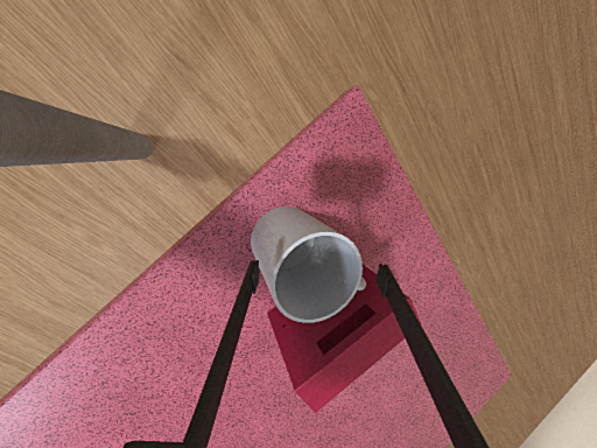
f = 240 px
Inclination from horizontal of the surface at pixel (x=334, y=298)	90 degrees
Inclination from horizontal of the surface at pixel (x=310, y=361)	90 degrees
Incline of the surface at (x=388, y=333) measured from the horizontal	0 degrees
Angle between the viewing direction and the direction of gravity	25 degrees
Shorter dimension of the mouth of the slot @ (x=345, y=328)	0.017 m
